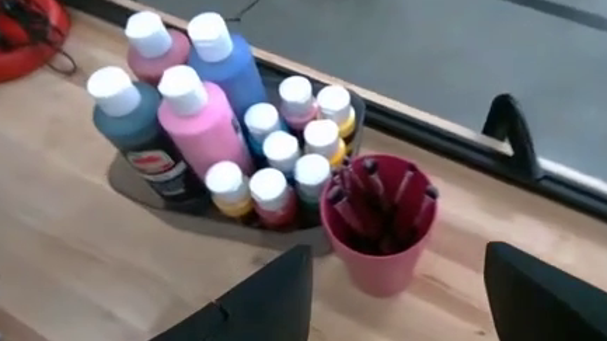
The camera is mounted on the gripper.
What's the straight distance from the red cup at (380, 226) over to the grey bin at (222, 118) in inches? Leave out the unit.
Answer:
5.7
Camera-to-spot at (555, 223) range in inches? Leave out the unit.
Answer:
15.6
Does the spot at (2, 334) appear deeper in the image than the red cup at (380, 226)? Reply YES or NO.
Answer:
YES.
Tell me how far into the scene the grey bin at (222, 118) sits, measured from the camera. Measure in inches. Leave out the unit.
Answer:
13.4
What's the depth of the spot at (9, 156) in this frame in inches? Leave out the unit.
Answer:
20.9
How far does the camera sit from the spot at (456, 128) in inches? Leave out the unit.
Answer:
17.9
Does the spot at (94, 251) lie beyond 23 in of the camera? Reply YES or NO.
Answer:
NO.
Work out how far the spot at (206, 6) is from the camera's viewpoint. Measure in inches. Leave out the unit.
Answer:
74.7
